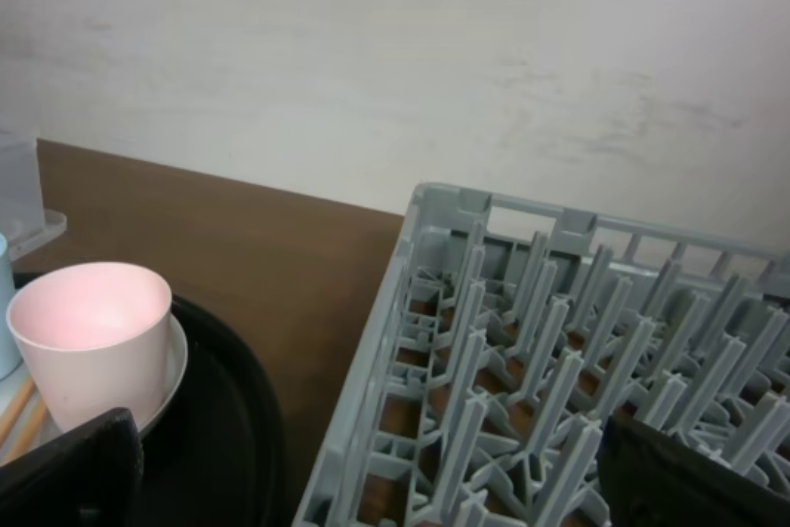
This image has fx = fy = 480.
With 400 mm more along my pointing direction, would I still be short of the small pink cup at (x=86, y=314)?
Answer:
no
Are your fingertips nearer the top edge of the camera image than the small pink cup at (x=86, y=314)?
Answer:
No.
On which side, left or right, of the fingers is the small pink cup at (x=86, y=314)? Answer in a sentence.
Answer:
Relative to the gripper, the small pink cup at (x=86, y=314) is on the left.
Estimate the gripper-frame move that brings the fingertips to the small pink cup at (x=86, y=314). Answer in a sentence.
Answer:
Using the gripper's own axes, the move from the fingertips to the small pink cup at (x=86, y=314) is 164 mm left, 73 mm down and 166 mm forward.
